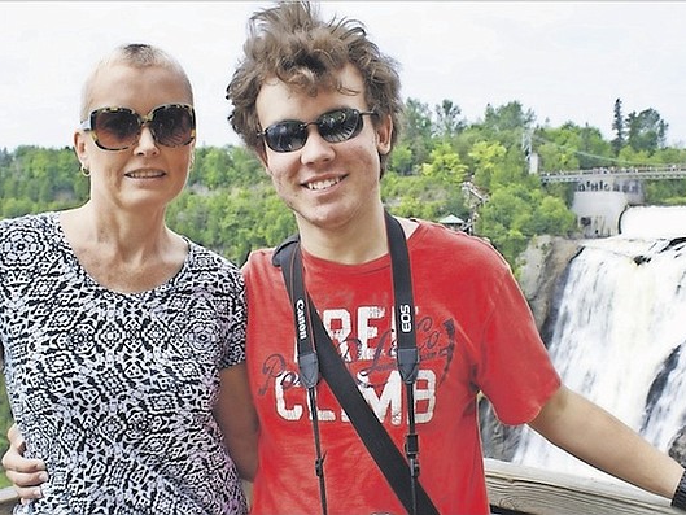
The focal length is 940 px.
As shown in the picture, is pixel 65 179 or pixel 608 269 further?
pixel 65 179

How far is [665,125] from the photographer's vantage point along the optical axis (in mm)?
2749

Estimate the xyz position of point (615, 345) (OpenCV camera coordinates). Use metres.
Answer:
(0.89, 0.29, 3.10)

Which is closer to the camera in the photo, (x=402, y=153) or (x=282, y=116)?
(x=282, y=116)

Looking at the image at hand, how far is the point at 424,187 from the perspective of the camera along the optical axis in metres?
3.16

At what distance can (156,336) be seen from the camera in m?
1.39

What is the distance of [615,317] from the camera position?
314cm

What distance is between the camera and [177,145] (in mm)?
1423

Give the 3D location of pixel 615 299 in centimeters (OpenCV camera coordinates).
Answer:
(88, 13, 309)

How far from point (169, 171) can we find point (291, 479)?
50cm

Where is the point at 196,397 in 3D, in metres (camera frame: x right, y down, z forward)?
(-0.22, 0.21, 1.40)

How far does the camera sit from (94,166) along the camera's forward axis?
4.68ft

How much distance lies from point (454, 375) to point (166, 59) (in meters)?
0.65

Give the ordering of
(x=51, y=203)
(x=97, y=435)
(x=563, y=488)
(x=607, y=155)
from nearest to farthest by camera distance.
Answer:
(x=97, y=435) < (x=563, y=488) < (x=607, y=155) < (x=51, y=203)

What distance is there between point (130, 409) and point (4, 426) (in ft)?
7.67

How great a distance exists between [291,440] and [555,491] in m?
0.52

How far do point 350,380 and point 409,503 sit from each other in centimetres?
20

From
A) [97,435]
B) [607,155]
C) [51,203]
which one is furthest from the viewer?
[51,203]

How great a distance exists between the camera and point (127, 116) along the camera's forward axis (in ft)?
4.54

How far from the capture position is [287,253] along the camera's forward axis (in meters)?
1.49

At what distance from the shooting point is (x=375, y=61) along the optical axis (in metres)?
1.46

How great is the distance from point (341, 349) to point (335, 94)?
38 centimetres

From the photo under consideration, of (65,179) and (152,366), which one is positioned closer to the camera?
(152,366)
